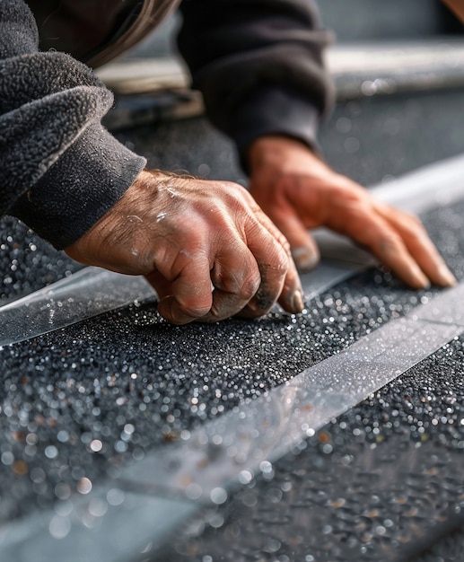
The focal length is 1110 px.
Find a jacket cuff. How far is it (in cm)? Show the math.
Location: (79, 187)
Edge pixels: (34, 230), (124, 147)
Apparent size = sqrt((124 - 34)^2 + (230 - 147)^2) = 122 px
Physical size: about 8.5 cm
Depth = focal length * physical size / apparent size = 1110 * 8.5 / 122 = 77.3 cm
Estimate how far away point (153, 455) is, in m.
0.67
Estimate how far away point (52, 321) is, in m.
0.85
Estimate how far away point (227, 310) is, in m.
0.85
